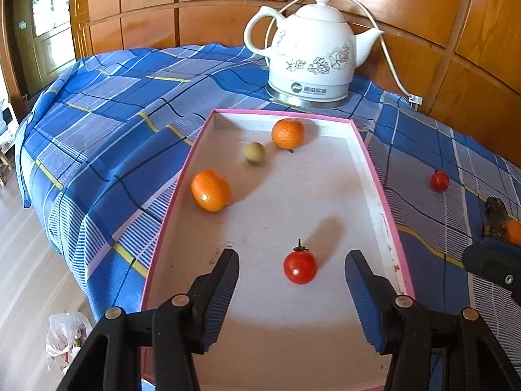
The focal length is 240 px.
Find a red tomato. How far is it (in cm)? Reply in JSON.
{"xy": [299, 266], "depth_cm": 16.3}
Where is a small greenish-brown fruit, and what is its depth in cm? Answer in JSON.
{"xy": [254, 153], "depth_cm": 25.6}
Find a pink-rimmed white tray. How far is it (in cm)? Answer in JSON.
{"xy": [378, 194], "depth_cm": 22.0}
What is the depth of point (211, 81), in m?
0.383
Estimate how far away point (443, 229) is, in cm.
23.8
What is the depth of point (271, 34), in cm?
50.5
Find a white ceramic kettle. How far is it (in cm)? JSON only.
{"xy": [312, 52], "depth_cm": 31.5}
